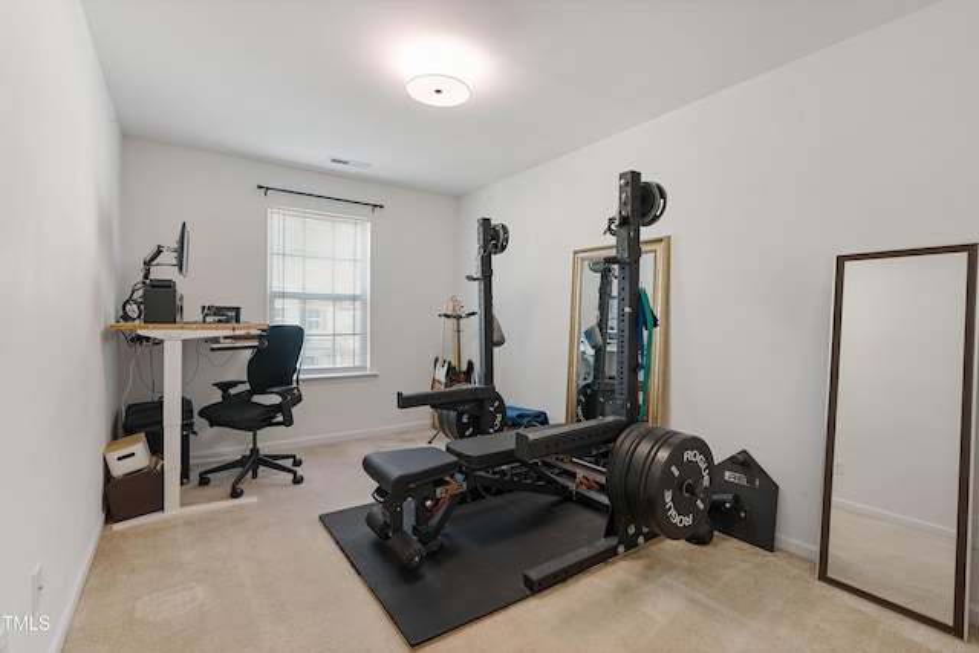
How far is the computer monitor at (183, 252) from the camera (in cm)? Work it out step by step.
Opposite edges: (183, 221), (181, 275)
Physical span ~ 36.5 cm
Span in pixels = sqrt((183 - 181)**2 + (275 - 221)**2) = 54 px
Focal length ~ 450 px
Depth = focal length * physical span / span in pixels = 450 * 36.5 / 54 = 304.2 cm
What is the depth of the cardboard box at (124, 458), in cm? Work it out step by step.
Opposite edges: (105, 462), (149, 448)
Physical span ~ 28.5 cm
Span in pixels = sqrt((149 - 105)**2 + (462 - 448)**2) = 46 px
Depth = focal length * physical span / span in pixels = 450 * 28.5 / 46 = 278.8 cm
